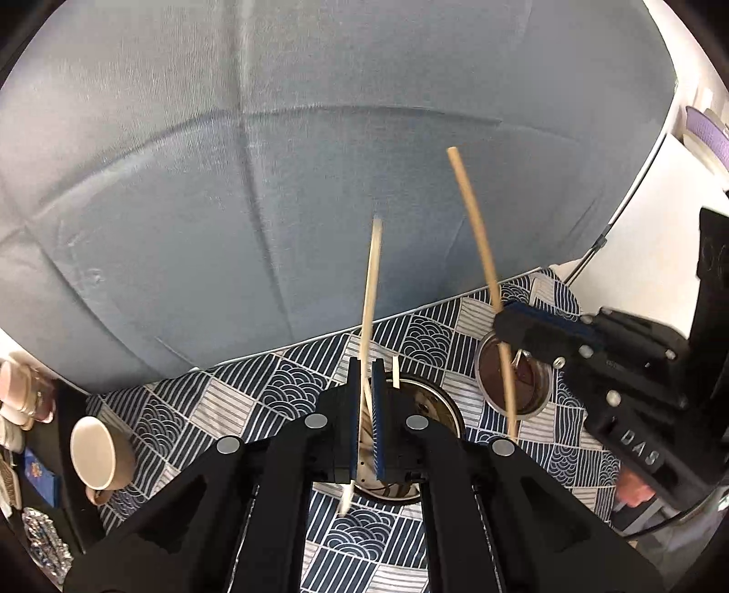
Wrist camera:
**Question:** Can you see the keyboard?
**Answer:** No.

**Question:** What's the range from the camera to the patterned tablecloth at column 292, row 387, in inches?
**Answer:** 14.0 inches.

